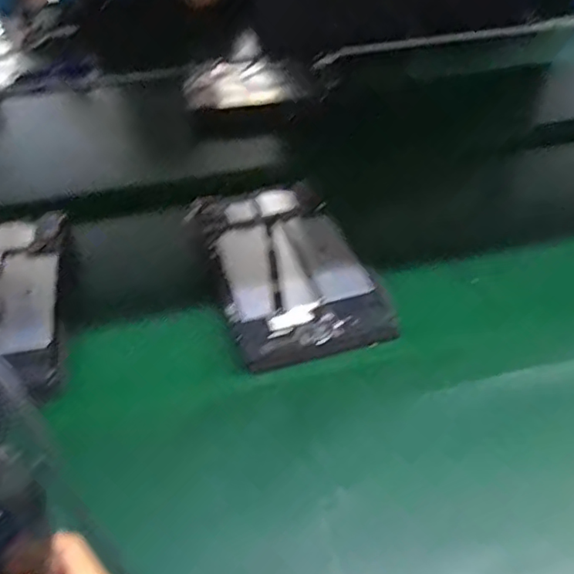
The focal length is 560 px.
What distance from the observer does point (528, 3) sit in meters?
0.986

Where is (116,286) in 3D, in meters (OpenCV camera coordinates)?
(-0.173, 0.000, 0.570)

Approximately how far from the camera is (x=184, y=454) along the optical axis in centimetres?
45.2

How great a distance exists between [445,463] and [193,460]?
0.701 feet

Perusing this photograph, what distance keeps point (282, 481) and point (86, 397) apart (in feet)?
0.586

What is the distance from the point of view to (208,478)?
44.4 centimetres

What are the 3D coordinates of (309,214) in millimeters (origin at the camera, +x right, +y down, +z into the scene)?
(26, -81, 645)

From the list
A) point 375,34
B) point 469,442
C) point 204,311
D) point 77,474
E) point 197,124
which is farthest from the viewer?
point 375,34

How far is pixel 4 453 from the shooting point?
0.222 m

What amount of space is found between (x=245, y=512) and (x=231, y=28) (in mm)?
872

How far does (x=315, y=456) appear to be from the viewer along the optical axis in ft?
1.542

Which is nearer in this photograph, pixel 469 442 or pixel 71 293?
pixel 469 442

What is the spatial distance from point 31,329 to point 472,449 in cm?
41.2

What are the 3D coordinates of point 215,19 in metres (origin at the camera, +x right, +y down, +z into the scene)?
(-0.125, -0.466, 1.019)

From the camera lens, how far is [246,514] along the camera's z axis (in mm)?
435

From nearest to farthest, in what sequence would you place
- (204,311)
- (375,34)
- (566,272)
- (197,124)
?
(204,311) → (566,272) → (197,124) → (375,34)

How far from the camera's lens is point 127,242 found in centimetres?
62.1

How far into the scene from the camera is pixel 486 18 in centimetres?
100.8

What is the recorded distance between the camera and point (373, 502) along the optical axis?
1.488ft

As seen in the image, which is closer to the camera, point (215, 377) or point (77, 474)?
point (77, 474)

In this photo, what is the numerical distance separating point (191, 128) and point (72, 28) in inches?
16.85

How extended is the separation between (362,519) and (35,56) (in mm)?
946

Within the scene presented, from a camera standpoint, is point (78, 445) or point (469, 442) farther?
point (469, 442)
